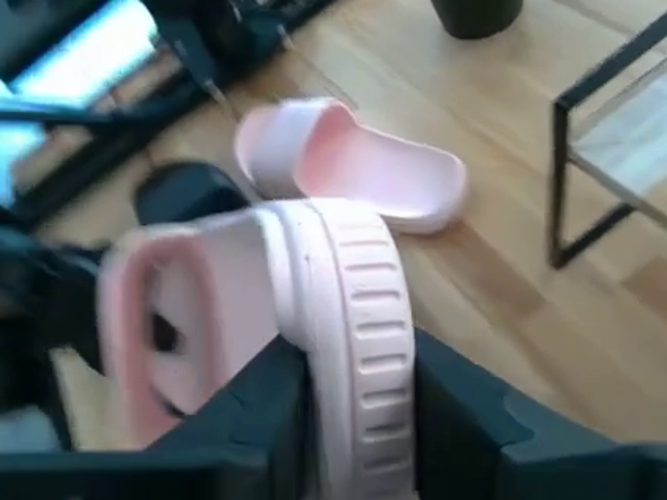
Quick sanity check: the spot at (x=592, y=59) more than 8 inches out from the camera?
Yes.

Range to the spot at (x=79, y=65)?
0.763 meters.

